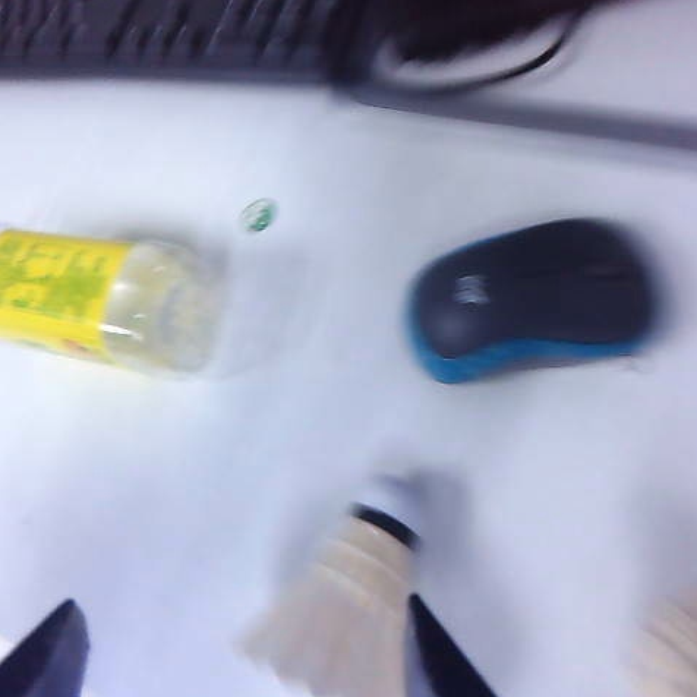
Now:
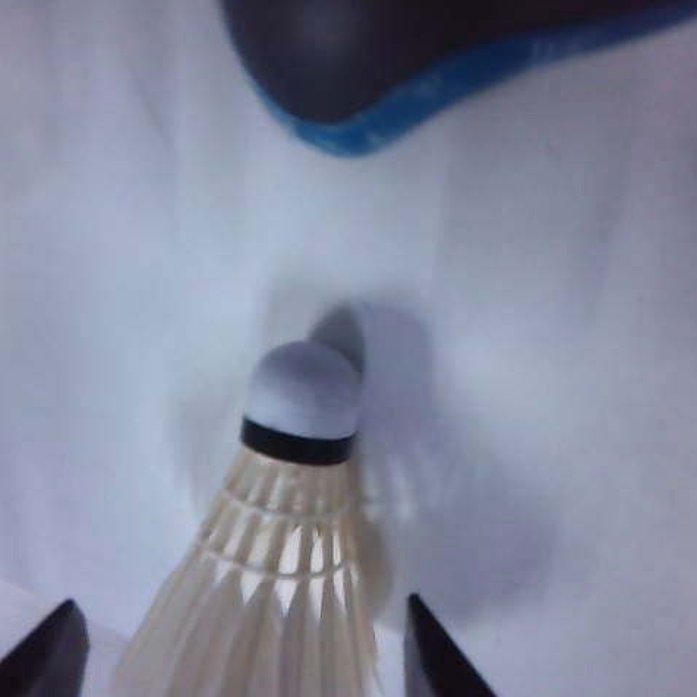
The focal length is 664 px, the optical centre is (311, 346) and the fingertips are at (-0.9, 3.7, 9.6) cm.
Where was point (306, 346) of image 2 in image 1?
[400, 478]
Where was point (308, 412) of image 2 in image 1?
[401, 504]
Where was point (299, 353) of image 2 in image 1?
[399, 476]
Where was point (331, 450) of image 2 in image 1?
[407, 535]
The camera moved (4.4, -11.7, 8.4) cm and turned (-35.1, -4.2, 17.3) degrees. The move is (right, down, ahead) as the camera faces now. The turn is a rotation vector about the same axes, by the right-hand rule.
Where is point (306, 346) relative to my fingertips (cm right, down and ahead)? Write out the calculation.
Match in image 1: (400, 478)
Lens distortion: small
Without the rotation = (400, 478) rotated by (35.1, 4.2, -17.3) degrees = (433, 12)
Parallax in y = 12 - 346 = -334 px
Pixels from centre = 12 - 346 = -334 px
Depth = (focal length * move down - pixels from centre * move ahead) / parallax = (664 * (-11.7) - (-334) * 8.4) / (-334) = (-7768.8 - (-2805.6)) / (-334) = -4963.2 / (-334) = 14.9 cm
Right of the camera = (x - centre x) * depth / focal length = (306 - 311) * 14.9 / 664 = -0.1 cm
Down from the camera = (y - centre y) * depth / focal length = (346 - 346) * 14.9 / 664 = 0.0 cm
From the fingertips = (right, down, depth) - fingertips = (-0.1, 0.0, 14.9) - (-0.9, 3.7, 9.6) = (0.8, -3.7, 5.3) cm
Between the fingers? no
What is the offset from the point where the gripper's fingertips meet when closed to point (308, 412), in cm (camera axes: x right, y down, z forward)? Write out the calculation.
Match in image 1: (401, 504)
Lens distortion: small
Without the rotation = (401, 504) rotated by (35.1, 4.2, -17.3) degrees = (439, 41)
Parallax in y = 41 - 412 = -371 px
Pixels from centre = 41 - 346 = -305 px
Depth = (focal length * move down - pixels from centre * move ahead) / parallax = (664 * (-11.7) - (-305) * 8.4) / (-371) = (-7768.8 - (-2562)) / (-371) = -5206.8 / (-371) = 14.0 cm
Right of the camera = (x - centre x) * depth / focal length = (308 - 311) * 14.0 / 664 = -0.1 cm
Down from the camera = (y - centre y) * depth / focal length = (412 - 346) * 14.0 / 664 = 1.4 cm
From the fingertips = (right, down, depth) - fingertips = (-0.1, 1.4, 14.0) - (-0.9, 3.7, 9.6) = (0.8, -2.3, 4.4) cm
Between the fingers? no
